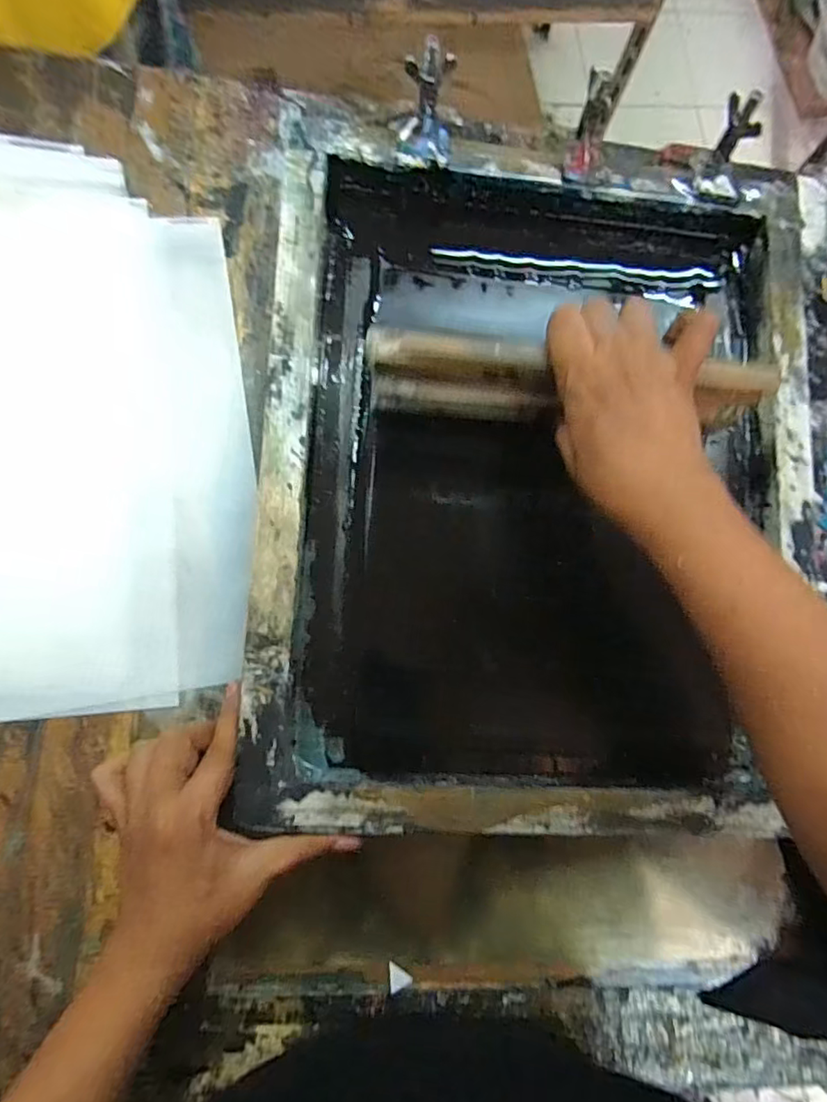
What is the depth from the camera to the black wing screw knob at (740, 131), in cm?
42.1
